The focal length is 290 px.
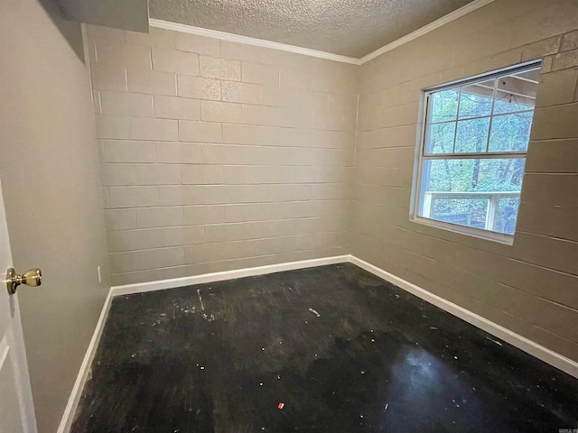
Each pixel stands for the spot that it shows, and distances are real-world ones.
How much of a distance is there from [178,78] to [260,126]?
939 mm

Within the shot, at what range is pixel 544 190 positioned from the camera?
1.99 metres

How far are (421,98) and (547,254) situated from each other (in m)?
1.76

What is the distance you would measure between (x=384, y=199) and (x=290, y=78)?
1.78 meters

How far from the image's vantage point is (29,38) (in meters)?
1.31

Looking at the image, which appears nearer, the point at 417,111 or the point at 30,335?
the point at 30,335

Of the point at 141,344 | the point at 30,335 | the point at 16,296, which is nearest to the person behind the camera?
the point at 16,296

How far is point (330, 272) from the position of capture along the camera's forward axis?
3.66 meters

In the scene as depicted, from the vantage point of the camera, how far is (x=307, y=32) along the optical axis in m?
2.88

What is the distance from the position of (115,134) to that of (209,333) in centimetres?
201

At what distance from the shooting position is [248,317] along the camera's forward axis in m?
2.60

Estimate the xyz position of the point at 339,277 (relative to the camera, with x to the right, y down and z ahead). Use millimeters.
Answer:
(609, 741, 3521)

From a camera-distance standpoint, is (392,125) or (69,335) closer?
(69,335)

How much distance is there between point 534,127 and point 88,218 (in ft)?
10.8

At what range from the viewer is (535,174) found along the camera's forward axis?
2.04 metres

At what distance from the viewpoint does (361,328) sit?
2434mm

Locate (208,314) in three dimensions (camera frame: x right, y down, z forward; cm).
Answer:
(-73, 89, 263)

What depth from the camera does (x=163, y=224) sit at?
3.04m

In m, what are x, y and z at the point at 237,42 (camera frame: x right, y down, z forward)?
(-0.54, -1.81, 3.01)

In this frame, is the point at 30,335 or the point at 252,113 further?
the point at 252,113

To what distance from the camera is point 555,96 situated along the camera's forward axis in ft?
6.25

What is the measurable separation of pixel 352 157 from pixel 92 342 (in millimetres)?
3318

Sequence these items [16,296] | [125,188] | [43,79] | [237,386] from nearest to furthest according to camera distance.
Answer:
1. [16,296]
2. [43,79]
3. [237,386]
4. [125,188]
